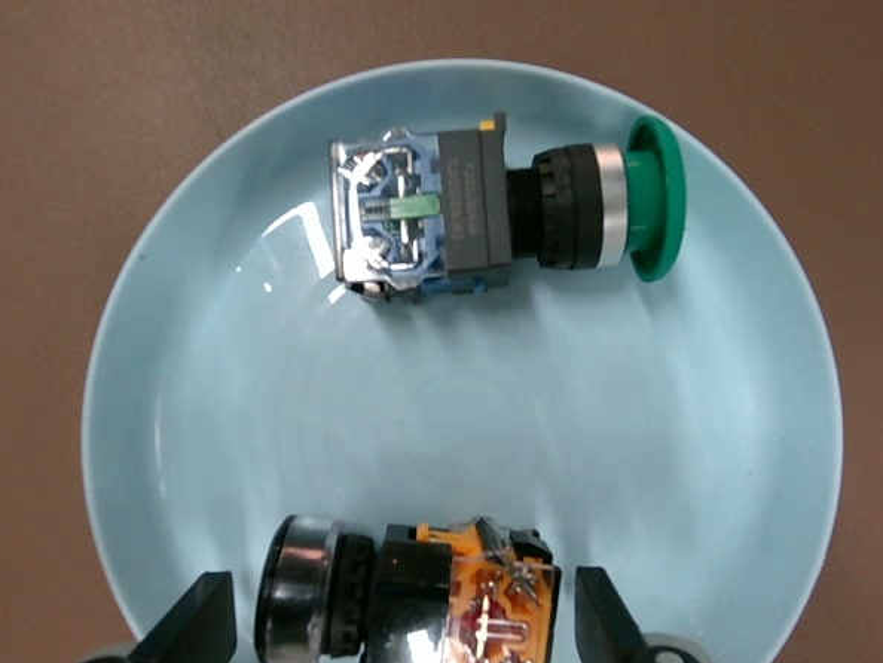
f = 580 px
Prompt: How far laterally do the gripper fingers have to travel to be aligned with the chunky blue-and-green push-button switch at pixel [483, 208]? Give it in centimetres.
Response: Should be 1.9 centimetres to the right.

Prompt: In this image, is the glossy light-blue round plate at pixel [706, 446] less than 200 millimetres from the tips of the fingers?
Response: yes

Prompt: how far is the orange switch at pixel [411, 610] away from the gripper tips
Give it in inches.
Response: 1.4 inches in a straight line.

